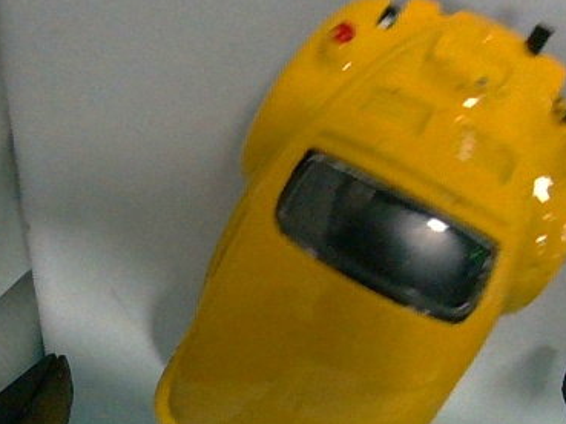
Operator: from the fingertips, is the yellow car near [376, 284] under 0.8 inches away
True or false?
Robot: False.
